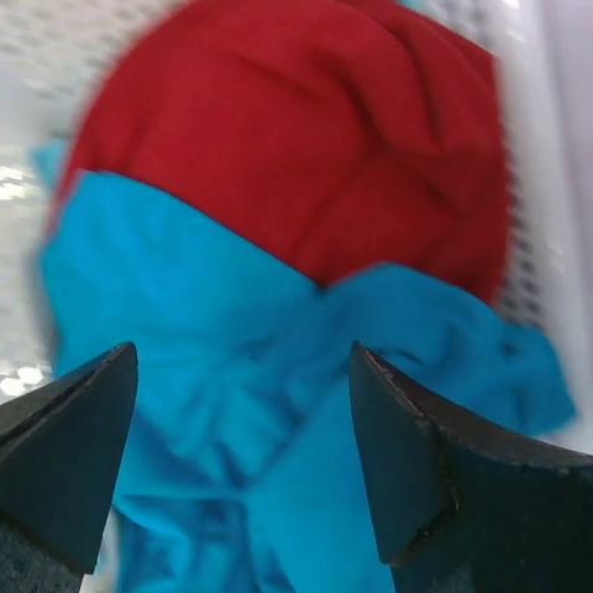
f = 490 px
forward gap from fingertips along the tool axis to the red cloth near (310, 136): 0.096 m
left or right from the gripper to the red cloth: Right
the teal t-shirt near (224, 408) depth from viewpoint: 0.218 m
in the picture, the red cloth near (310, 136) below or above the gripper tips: Above
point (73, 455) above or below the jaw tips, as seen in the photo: Below
